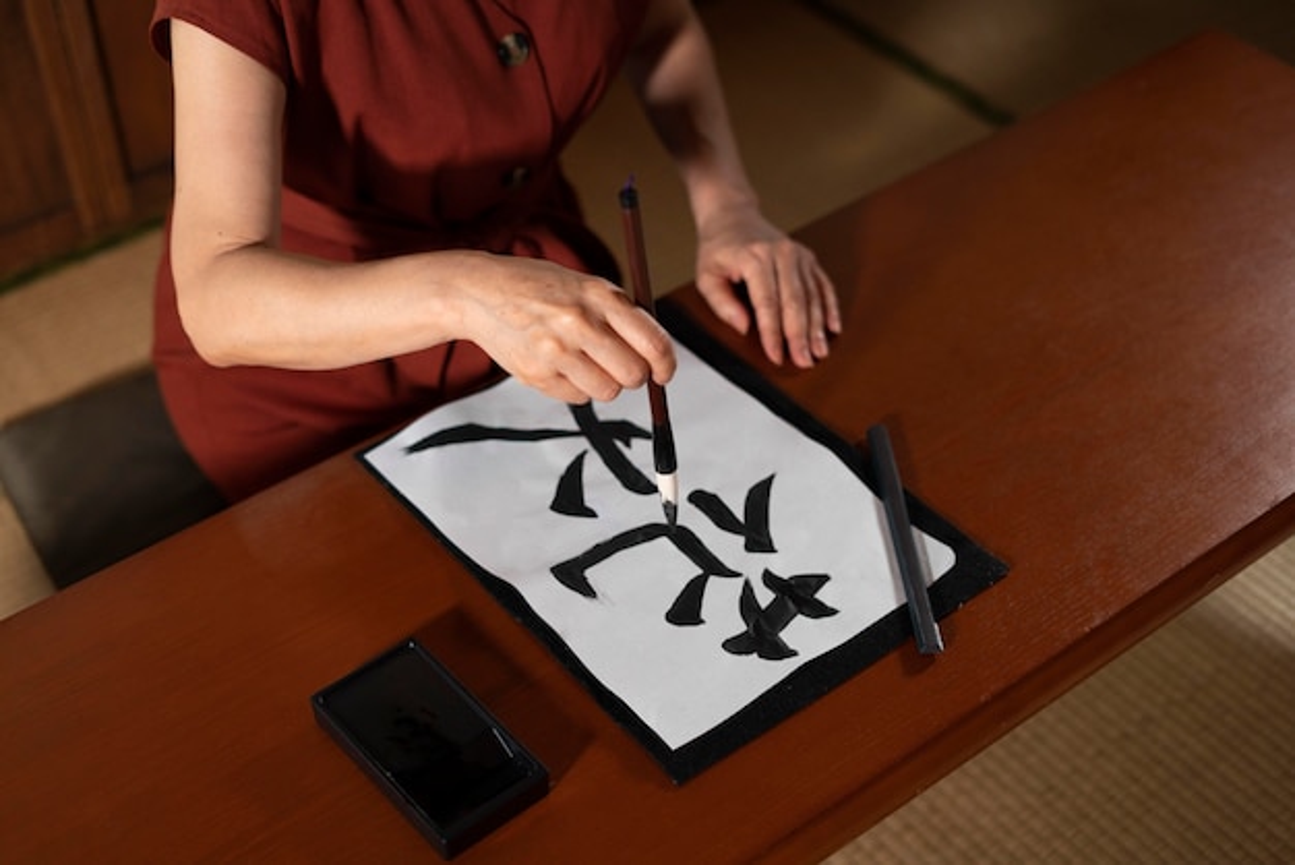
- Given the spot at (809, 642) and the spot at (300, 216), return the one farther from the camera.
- It's the spot at (300, 216).
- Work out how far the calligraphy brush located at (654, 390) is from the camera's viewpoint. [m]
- That's 1.57 meters.
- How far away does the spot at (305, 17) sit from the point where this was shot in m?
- Somewhere near 1.70 meters.
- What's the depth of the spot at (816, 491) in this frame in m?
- 1.66 meters or so.
